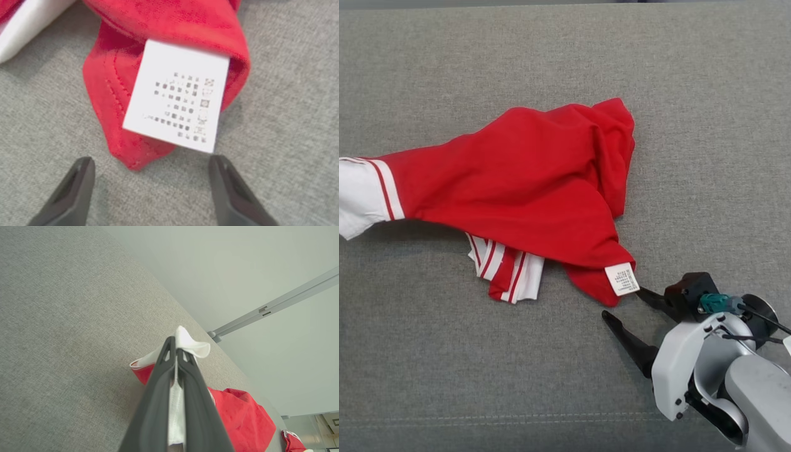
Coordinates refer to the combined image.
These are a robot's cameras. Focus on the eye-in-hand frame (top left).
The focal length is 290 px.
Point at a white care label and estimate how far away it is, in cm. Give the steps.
Pixel: (176, 95)
Edges: (134, 85), (221, 105)
Apparent span = √((221 − 134)² + (105 − 85)²) = 89 px
Physical span ≈ 2.7 cm
Depth = focal length × physical span / apparent span = 290 × 2.7 / 89 = 8.8 cm
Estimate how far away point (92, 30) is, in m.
0.140
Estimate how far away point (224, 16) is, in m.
0.089
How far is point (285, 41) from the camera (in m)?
0.110
